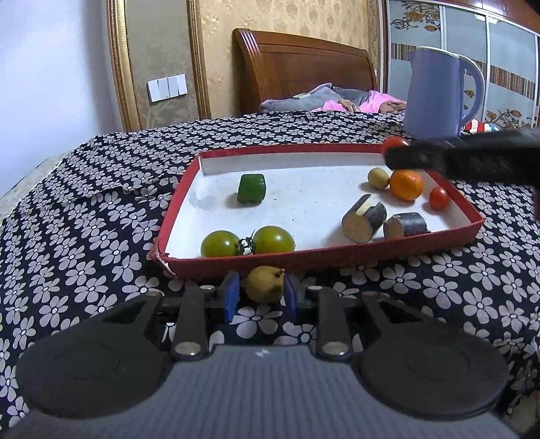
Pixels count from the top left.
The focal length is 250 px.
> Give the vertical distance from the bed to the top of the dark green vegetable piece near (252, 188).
Approx. 3.0 cm.
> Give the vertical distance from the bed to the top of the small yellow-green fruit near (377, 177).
Approx. 2.6 cm.
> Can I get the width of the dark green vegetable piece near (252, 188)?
Approx. 3.0 cm.
